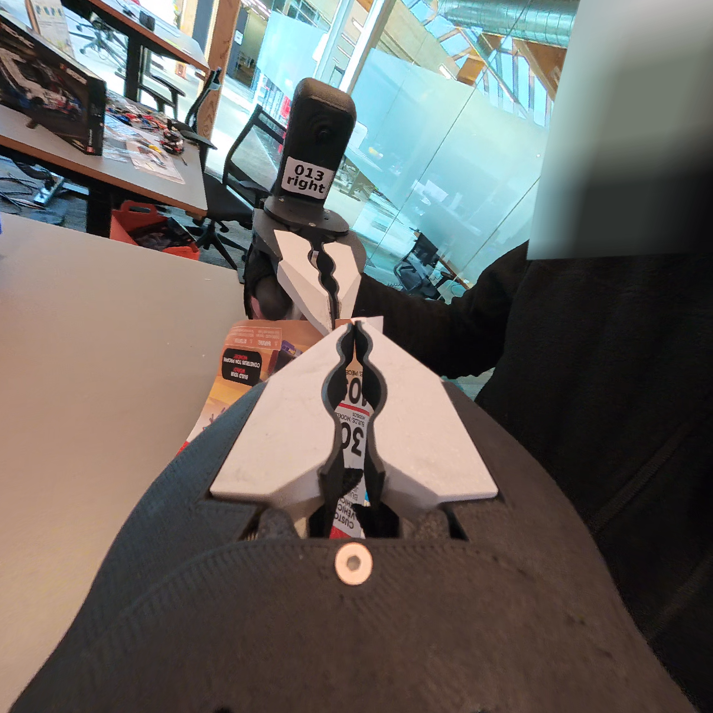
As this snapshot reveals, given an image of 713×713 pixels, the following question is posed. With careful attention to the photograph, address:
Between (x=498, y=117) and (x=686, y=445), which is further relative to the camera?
(x=498, y=117)

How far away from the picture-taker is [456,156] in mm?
2291

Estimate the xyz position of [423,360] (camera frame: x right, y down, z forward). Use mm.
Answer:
(97, 5, 433)

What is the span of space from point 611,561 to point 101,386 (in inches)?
17.20

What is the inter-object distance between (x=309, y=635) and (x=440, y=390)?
6.6cm

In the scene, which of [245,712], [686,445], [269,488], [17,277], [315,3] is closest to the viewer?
[245,712]

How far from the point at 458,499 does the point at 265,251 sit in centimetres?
19.5

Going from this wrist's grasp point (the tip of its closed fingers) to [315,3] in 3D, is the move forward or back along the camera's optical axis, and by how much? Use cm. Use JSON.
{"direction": "forward", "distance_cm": 399.6}

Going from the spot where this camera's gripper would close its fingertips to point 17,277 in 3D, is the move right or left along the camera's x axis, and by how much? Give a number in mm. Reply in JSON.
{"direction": "left", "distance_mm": 366}

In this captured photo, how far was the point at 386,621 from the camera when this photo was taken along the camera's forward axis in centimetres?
4.3

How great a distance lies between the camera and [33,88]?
42.85 inches

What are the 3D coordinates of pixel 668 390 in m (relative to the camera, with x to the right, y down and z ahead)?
(0.208, 0.022, 0.199)

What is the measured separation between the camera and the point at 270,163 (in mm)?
2046

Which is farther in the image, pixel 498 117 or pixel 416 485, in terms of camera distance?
pixel 498 117

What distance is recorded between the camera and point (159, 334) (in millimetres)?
367

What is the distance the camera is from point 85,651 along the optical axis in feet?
0.142

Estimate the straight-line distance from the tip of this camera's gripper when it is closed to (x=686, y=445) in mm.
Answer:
217

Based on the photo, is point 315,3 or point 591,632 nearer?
point 591,632

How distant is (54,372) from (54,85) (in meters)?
1.495

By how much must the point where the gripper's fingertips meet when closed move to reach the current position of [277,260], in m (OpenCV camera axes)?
(-0.052, -0.048, 0.045)

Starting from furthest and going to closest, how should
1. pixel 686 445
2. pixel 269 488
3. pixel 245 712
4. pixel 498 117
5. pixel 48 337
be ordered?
pixel 498 117
pixel 48 337
pixel 686 445
pixel 269 488
pixel 245 712

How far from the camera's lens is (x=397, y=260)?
4.574 metres

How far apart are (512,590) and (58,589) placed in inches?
11.13

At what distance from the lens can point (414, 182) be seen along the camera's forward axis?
261.5 cm

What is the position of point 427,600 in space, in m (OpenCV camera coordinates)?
(0.011, 0.037, 0.045)

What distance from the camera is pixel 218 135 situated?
4508mm

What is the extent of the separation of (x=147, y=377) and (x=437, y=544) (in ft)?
1.178
